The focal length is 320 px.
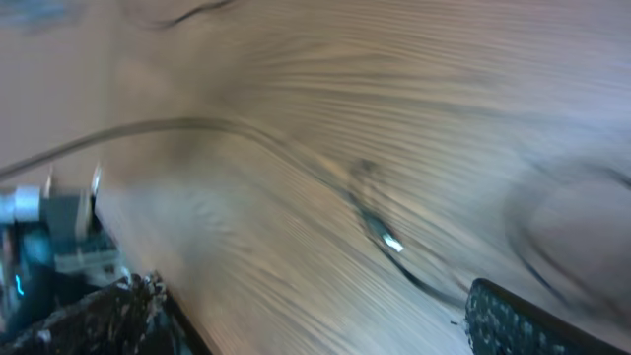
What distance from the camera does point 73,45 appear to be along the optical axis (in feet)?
2.40

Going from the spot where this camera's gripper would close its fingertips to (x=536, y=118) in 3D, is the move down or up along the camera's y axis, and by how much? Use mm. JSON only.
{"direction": "up", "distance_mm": 77}

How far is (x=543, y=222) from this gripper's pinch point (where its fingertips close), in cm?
21.5

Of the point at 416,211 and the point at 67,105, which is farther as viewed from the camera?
the point at 67,105

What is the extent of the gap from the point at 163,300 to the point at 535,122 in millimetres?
629

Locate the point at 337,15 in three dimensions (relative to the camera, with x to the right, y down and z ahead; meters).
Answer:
(0.028, -0.178, 0.354)

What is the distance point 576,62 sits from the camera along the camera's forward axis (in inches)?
8.62

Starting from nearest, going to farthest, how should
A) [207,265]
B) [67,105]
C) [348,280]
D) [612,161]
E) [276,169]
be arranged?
[612,161] → [348,280] → [276,169] → [207,265] → [67,105]

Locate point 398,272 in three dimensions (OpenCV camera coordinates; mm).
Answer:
(82, 92, 302)

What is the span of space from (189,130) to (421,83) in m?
0.41

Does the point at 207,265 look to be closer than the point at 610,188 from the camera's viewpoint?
No

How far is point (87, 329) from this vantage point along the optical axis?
66 millimetres

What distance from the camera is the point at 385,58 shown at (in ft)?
1.03

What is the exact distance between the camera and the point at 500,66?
24.9cm

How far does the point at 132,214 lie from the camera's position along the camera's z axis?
72.5cm

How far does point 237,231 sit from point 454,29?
365 mm

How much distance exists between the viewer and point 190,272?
0.55m

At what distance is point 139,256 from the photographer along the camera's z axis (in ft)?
2.29

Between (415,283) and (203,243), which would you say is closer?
(415,283)

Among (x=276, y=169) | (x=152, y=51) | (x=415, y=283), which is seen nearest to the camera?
(x=415, y=283)

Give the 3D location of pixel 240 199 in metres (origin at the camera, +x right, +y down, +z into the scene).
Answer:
(-0.105, 0.035, 0.463)

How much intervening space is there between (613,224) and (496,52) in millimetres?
146

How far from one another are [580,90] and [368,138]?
168 millimetres

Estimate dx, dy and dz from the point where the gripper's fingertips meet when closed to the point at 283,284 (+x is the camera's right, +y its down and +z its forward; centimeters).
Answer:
(-3.7, 10.2, 30.8)

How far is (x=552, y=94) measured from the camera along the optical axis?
227mm

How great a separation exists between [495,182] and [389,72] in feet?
0.46

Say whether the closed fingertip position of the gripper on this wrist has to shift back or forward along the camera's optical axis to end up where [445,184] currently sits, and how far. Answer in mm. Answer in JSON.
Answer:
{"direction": "forward", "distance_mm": 180}
